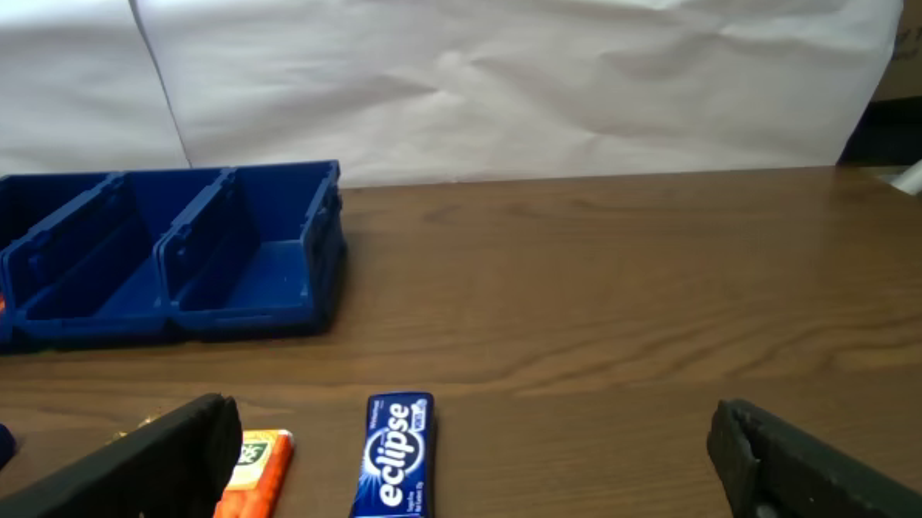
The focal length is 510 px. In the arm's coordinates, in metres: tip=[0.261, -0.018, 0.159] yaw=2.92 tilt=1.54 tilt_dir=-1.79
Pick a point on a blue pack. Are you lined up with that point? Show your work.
Blue pack: pixel (395, 492)
Going straight down, the gripper lands: below the picture
Error right in the picture: about -0.047 m
Error up in the picture: about 0.077 m
Picture right, in the arm's axes = (cos(yaw), sin(yaw)) = (cos(2.92), sin(2.92)) = (-0.976, 0.220)
Picture up, in the arm's axes = (-sin(yaw), cos(yaw)) = (-0.220, -0.976)
Move = error right * picture right + error up * picture up = -0.047 * (-0.976, 0.220) + 0.077 * (-0.220, -0.976) = (0.029, -0.085) m
New position = tip + move = (0.261, -0.018) + (0.029, -0.085) = (0.290, -0.103) m
Distance to move = sqrt(0.029^2 + (-0.085)^2) = 0.090 m
Lined up (within 0.02 m)? 0.090 >= 0.02, so no
